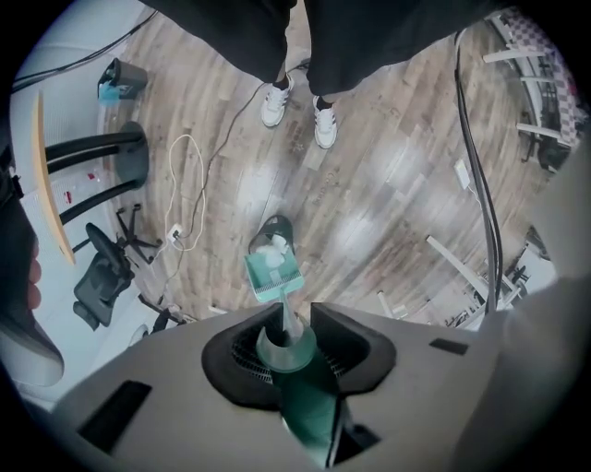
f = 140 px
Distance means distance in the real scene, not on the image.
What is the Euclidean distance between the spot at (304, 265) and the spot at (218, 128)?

106.4 cm

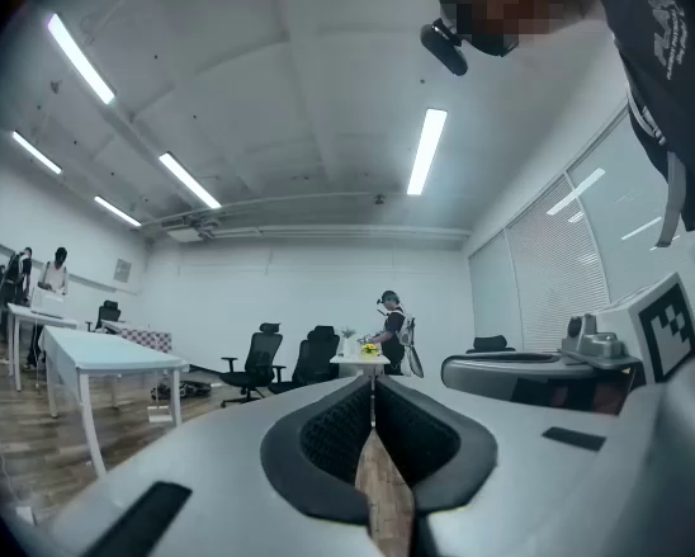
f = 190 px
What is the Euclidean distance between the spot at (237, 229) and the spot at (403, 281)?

318.4 cm

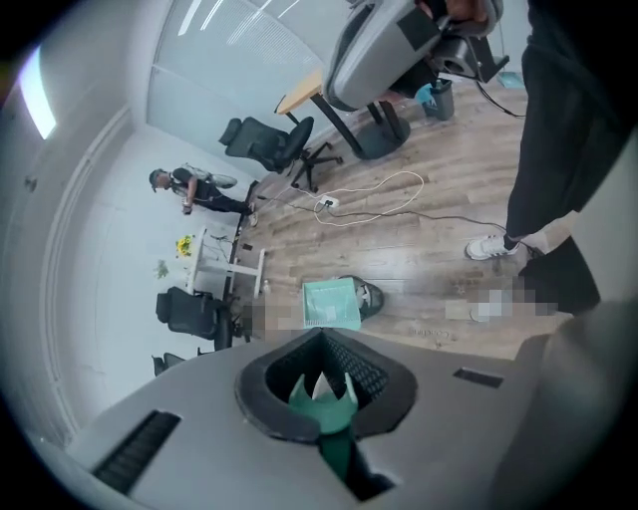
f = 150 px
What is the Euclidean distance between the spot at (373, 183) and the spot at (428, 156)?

44.3 cm

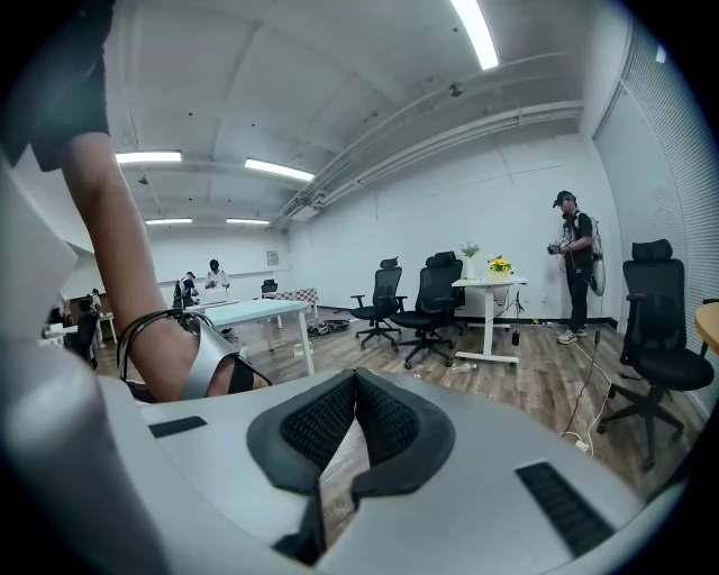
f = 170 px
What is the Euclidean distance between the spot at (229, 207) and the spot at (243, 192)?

84.5 cm

